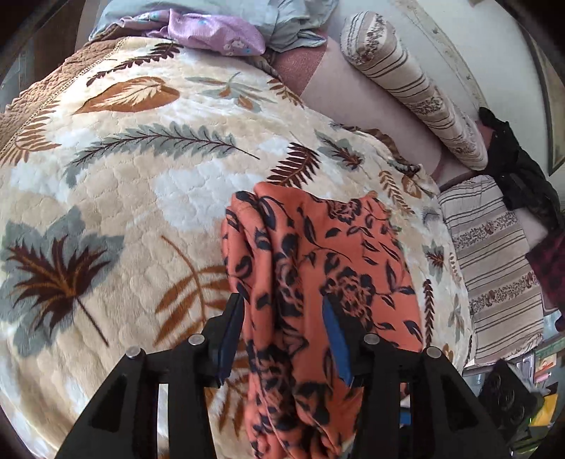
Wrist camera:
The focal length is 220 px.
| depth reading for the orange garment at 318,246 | 20.2 centimetres |
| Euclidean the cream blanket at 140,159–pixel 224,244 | 13.5 centimetres |
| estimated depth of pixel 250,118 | 30.4 centimetres |
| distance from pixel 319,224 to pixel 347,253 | 4.3 centimetres |
